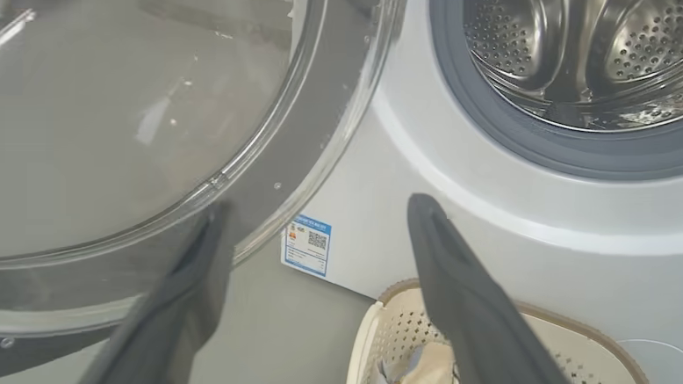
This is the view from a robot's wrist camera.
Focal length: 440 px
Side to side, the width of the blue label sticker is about 2.5 inches.
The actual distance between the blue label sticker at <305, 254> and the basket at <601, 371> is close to 13.8 inches.
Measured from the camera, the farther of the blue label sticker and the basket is the blue label sticker.
